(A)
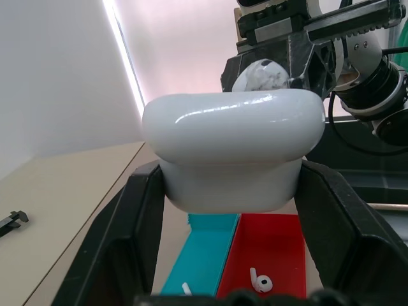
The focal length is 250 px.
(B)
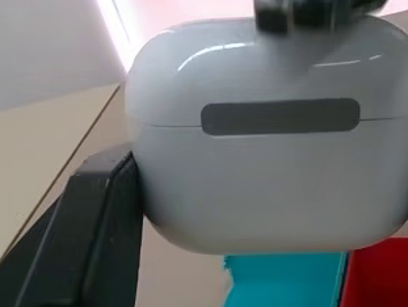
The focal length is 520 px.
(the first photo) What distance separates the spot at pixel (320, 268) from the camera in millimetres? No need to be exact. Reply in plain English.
From the look of it, the spot at pixel (320, 268) is 76 mm from the camera.
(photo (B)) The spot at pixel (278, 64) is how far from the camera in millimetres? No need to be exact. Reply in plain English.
The camera sees the spot at pixel (278, 64) at a depth of 81 mm.
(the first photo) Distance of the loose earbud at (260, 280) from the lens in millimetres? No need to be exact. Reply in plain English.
The range from the camera to the loose earbud at (260, 280) is 239 mm.
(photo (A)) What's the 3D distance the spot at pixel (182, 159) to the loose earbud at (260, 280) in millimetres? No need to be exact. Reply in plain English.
In the real scene, the spot at pixel (182, 159) and the loose earbud at (260, 280) are separated by 212 mm, point to point.
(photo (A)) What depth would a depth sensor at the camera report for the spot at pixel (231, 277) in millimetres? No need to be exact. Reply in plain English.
Looking through the camera, the spot at pixel (231, 277) is about 251 mm away.
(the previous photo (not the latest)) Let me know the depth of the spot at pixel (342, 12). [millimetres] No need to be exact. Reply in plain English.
The scene depth at the spot at pixel (342, 12) is 116 mm.
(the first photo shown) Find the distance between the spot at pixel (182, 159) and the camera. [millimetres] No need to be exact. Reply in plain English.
The spot at pixel (182, 159) has a depth from the camera of 76 mm.
